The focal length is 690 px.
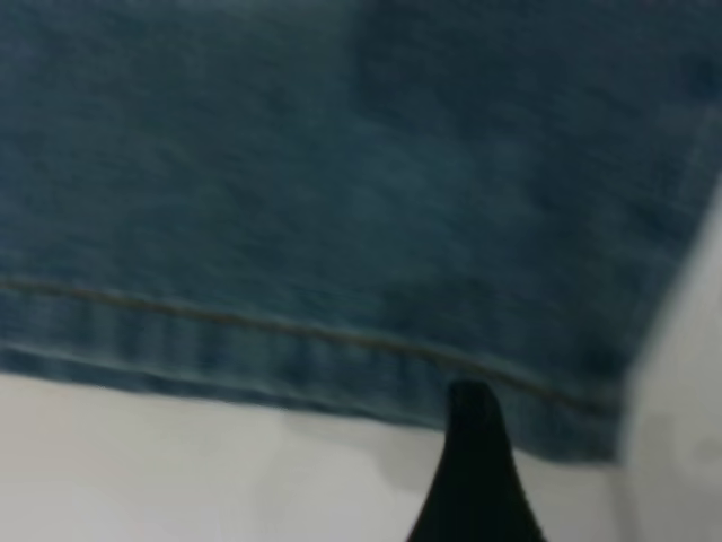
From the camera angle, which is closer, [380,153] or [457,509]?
[457,509]

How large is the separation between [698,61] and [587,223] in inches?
1.54

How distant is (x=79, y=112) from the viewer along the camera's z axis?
0.154m

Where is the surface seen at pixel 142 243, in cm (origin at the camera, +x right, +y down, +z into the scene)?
(-5.3, -0.8, 16.4)

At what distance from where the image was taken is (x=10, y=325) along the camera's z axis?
17.2 centimetres

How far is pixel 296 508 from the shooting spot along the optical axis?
186 mm

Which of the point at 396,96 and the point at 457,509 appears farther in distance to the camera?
the point at 396,96

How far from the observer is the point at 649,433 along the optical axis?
0.558ft

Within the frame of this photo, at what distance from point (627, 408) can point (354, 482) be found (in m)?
0.071

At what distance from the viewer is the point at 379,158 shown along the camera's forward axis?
15.5 cm

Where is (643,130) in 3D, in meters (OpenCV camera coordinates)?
(0.058, -0.032, 0.148)

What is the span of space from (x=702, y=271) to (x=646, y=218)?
1.8 centimetres

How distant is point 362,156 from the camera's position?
0.507 ft

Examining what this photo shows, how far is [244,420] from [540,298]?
81mm

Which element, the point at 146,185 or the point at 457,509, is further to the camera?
the point at 146,185

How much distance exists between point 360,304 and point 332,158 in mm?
35

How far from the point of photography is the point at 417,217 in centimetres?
15.8

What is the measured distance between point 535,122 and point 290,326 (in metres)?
0.073

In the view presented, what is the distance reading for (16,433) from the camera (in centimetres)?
18.5

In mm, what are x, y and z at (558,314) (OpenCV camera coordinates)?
(44, 8, 160)

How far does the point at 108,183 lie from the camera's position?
6.31 inches
